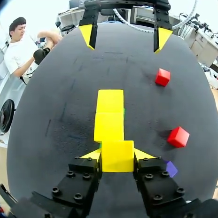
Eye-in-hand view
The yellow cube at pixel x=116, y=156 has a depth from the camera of 3.3 in.
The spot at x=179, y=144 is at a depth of 5.7 in.
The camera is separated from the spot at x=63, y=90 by 9.2 in.
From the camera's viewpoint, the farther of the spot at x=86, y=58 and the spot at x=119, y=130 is the spot at x=86, y=58.
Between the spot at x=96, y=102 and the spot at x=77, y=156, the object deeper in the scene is the spot at x=96, y=102.
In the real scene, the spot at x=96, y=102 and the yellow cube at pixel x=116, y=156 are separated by 5.7 in, point to point.
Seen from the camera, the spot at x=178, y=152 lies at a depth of 6.1 in.
